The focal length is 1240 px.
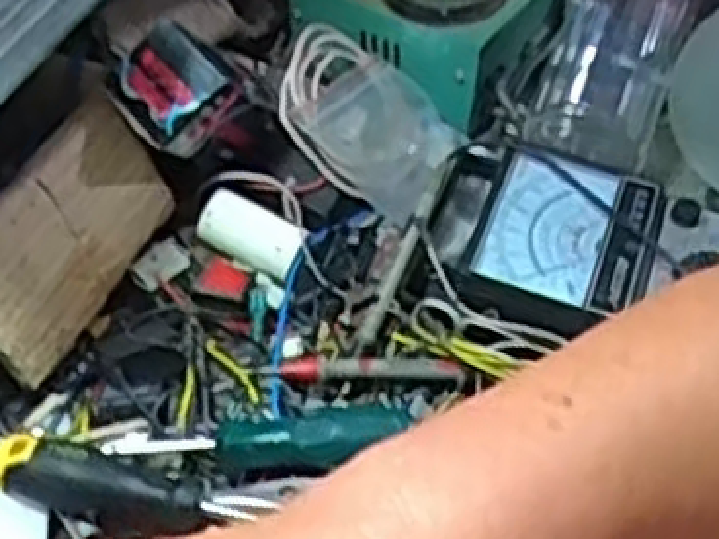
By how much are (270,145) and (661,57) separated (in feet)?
0.828

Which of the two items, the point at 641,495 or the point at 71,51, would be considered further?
the point at 71,51

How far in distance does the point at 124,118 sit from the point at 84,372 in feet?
0.422

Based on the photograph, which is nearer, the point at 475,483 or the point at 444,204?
the point at 475,483

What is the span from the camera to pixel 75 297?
624mm

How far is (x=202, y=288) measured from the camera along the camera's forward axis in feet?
2.112

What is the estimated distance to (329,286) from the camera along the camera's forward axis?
2.153 ft

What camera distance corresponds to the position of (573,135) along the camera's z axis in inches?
27.32

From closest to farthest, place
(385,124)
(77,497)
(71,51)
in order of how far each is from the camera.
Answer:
1. (77,497)
2. (71,51)
3. (385,124)

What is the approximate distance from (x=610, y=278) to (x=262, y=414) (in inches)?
7.30

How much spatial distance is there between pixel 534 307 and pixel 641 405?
295 millimetres

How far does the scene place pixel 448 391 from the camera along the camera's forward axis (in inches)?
24.79

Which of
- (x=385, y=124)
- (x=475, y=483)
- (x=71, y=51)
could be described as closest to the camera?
(x=475, y=483)

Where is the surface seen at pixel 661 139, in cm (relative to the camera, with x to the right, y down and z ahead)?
(18.2, -7.8, 74.7)

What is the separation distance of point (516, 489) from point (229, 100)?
36.6 cm

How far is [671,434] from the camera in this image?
312 mm

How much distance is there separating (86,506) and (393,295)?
0.181 metres

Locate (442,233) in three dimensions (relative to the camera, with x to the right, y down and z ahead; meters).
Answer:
(0.046, -0.020, 0.695)

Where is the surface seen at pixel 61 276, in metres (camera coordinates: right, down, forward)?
(-0.147, 0.003, 0.613)

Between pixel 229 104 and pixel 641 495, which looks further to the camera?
pixel 229 104

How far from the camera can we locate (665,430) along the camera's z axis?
0.313 m

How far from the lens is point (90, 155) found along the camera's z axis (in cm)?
61.8

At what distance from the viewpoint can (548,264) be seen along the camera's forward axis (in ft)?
2.065
